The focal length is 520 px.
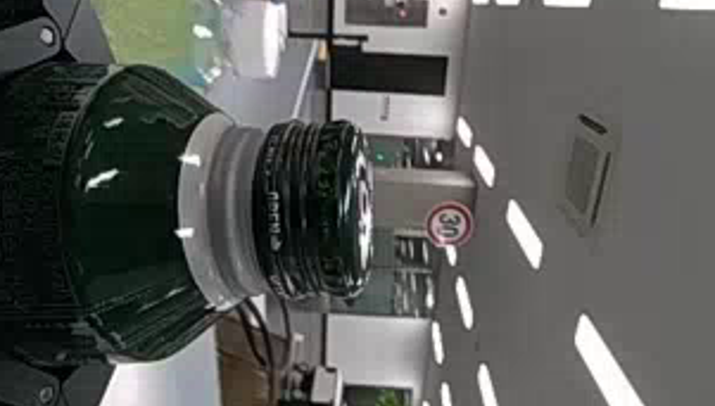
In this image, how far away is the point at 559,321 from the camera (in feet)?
14.44

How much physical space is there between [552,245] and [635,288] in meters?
1.55

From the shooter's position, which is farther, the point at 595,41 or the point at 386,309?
the point at 386,309

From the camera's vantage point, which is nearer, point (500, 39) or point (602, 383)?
point (602, 383)

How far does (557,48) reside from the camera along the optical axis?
4.98 m

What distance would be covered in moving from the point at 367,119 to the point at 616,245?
801.8 cm

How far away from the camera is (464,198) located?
27.520 ft

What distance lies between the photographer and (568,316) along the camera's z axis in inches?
164.56

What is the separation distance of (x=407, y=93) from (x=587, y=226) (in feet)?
24.23

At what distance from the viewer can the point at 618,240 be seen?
3453mm

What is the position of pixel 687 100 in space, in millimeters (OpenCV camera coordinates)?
(1805, -559, 2773)

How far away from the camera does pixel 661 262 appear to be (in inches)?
114.99

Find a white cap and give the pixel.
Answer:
[260, 39]

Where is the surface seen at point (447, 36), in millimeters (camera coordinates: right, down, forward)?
(1822, -3351, 10403)

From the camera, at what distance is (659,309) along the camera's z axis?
290.5cm

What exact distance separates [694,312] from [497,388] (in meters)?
3.90

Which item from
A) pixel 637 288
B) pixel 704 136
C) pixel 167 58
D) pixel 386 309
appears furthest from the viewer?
pixel 386 309

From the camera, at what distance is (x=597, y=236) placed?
3793mm
